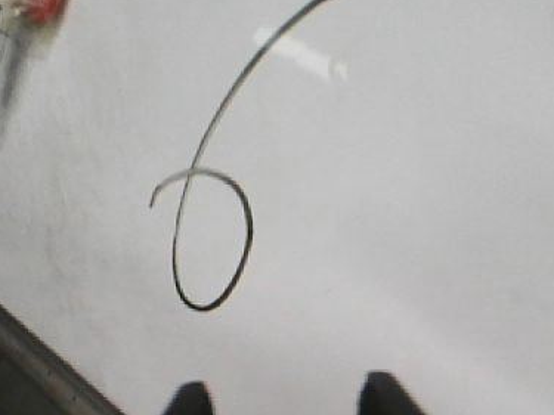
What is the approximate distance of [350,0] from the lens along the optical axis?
24.0 centimetres

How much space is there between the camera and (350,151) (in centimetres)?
24.2

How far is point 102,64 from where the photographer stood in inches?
12.34

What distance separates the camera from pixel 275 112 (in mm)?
260

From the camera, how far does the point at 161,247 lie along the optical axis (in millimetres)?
297

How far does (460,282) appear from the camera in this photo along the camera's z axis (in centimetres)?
22.1

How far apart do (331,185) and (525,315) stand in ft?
0.25

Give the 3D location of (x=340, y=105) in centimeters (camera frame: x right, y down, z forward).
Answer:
(2.1, -3.4, 24.4)

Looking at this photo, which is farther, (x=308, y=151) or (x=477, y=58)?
(x=308, y=151)

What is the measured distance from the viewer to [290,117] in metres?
0.26

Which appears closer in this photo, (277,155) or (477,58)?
(477,58)

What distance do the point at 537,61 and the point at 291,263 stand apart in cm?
10.6

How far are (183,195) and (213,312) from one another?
0.05 meters

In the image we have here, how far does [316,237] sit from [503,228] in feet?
0.22

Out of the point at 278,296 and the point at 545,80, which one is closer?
the point at 545,80

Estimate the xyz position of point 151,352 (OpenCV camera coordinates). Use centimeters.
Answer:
(-5.3, 6.1, 30.3)

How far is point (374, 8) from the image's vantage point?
0.23m

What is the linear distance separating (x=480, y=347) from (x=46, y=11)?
23.1 centimetres

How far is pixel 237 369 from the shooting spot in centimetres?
27.6

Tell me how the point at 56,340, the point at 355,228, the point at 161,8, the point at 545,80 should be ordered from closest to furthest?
1. the point at 545,80
2. the point at 355,228
3. the point at 161,8
4. the point at 56,340

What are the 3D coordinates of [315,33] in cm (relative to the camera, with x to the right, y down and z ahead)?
(1.3, -5.9, 24.9)

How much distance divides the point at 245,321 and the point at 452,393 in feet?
0.28

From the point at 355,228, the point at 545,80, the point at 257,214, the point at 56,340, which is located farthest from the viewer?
the point at 56,340
